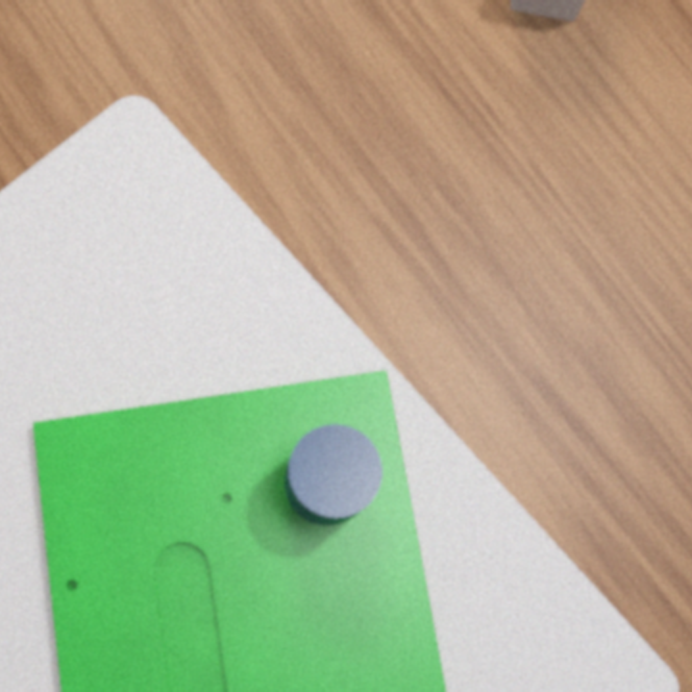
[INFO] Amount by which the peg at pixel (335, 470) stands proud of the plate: 0.043 m
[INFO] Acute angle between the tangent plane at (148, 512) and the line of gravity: 90 deg
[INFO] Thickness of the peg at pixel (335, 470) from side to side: 0.035 m
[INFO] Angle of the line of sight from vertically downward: 15 deg
